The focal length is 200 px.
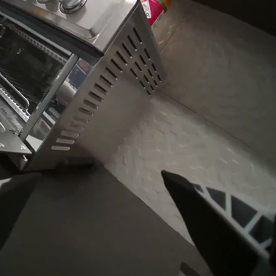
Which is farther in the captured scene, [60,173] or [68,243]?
[60,173]

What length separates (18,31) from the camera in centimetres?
32.4

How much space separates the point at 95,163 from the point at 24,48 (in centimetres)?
31.8

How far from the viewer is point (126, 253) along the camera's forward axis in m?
0.34

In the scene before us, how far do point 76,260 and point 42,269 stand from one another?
0.184ft

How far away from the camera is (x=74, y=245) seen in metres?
0.28

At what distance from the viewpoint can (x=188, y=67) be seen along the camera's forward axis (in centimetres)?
60.8

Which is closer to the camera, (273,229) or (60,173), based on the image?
(273,229)

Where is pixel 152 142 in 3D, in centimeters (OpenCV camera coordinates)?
(4.7, 1.4, 62.2)

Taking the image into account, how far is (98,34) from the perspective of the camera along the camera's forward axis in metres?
0.27

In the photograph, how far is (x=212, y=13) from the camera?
0.60 metres

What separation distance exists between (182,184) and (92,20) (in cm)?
26.6

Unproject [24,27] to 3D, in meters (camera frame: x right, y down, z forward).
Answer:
(-0.207, -0.209, 0.321)

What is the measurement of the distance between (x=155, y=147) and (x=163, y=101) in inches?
5.67

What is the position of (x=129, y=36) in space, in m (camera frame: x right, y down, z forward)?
(-0.010, -0.161, 0.304)

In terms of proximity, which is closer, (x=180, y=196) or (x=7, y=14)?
(x=180, y=196)

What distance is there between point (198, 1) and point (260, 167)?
52.5 centimetres

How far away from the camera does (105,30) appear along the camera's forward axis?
0.27 m

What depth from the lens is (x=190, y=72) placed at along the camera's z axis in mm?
607

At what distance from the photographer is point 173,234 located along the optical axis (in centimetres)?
54.7

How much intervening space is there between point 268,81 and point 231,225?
603mm

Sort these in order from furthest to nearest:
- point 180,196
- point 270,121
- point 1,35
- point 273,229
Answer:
point 270,121 > point 1,35 > point 180,196 > point 273,229

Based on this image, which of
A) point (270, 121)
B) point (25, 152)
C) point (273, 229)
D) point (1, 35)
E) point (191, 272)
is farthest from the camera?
point (270, 121)
